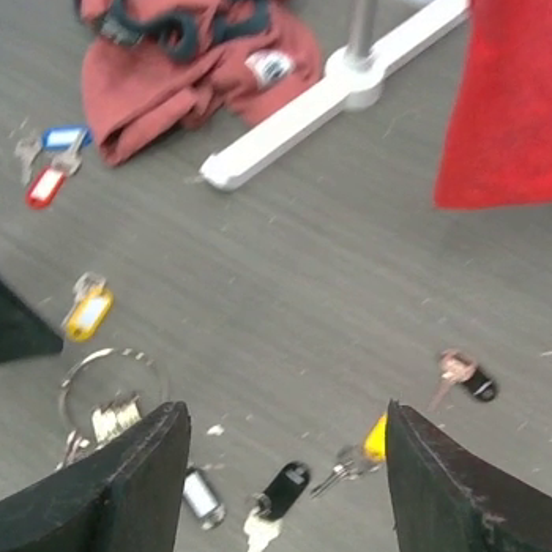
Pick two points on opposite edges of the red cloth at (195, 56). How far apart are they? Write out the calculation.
Actual size ≈ 23.2 cm
Opposite edges: (83, 92), (301, 24)
Size in the image = √((301 - 83)² + (92 - 24)²) = 228 px
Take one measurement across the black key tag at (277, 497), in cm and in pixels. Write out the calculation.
Actual size ≈ 5.0 cm
Opposite edges: (260, 517), (306, 465)
Size in the image = √((306 - 260)² + (517 - 465)²) = 69 px
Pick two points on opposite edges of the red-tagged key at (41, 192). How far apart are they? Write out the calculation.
Actual size ≈ 4.4 cm
Opposite edges: (32, 208), (56, 169)
Size in the image = √((56 - 32)² + (208 - 169)²) = 46 px
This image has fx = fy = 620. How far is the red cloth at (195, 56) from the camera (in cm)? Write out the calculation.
Depth = focal length × actual size / size in the image = 620 × 23.2 / 228 = 63.1 cm
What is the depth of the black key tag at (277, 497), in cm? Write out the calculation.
Depth = focal length × actual size / size in the image = 620 × 5.0 / 69 = 44.9 cm
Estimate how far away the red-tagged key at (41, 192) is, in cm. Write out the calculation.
Depth = focal length × actual size / size in the image = 620 × 4.4 / 46 = 59.3 cm
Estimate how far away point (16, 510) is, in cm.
8.3
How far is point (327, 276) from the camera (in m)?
0.527
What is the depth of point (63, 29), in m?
0.654
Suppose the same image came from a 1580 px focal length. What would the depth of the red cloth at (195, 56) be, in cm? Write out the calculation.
Depth = focal length × actual size / size in the image = 1580 × 23.2 / 228 = 160.8 cm
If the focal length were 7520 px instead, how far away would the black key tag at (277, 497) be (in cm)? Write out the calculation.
Depth = focal length × actual size / size in the image = 7520 × 5.0 / 69 = 544.9 cm
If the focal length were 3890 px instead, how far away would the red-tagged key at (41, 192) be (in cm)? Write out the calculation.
Depth = focal length × actual size / size in the image = 3890 × 4.4 / 46 = 372.1 cm
